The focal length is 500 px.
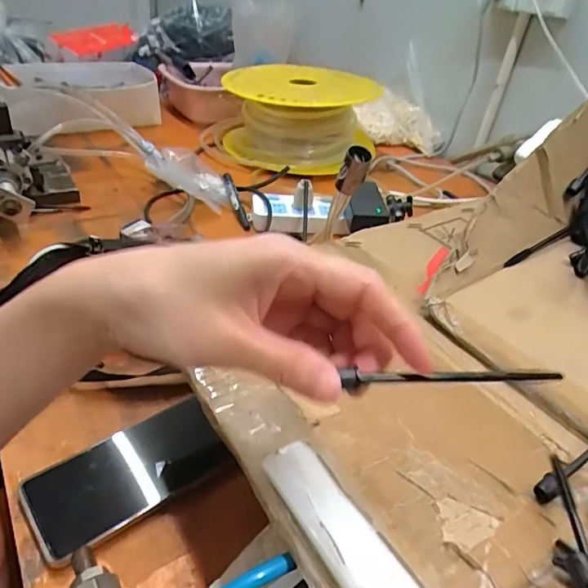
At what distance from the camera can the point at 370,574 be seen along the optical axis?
0.20m

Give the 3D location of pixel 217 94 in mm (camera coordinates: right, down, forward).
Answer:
(-163, -427, 1068)

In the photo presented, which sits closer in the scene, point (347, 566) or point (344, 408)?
point (347, 566)

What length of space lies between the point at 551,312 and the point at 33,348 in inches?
12.57

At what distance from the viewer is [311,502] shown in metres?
0.22

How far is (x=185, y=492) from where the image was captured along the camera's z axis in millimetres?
385

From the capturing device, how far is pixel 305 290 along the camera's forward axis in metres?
0.21

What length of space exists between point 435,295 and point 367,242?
0.338ft

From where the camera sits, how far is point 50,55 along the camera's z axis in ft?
4.27

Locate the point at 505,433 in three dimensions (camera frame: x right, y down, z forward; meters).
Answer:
(0.119, 0.078, 0.280)

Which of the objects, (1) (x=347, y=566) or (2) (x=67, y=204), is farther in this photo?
(2) (x=67, y=204)

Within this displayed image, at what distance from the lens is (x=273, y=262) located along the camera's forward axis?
7.64 inches

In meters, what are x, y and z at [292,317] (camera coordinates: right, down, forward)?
(-0.001, 0.010, 0.220)

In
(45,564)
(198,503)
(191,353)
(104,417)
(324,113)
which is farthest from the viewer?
(324,113)

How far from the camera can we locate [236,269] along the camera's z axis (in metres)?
0.20

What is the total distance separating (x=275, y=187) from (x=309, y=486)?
608 mm

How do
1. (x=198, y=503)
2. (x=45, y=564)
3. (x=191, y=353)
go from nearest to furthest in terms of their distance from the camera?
(x=191, y=353), (x=45, y=564), (x=198, y=503)

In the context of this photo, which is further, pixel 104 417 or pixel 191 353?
pixel 104 417

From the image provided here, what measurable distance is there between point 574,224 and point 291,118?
60.4 centimetres

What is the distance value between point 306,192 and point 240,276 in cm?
52.8

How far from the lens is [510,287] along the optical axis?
0.36 m

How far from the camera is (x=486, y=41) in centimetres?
91.2

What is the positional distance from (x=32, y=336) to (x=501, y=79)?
3.262 feet
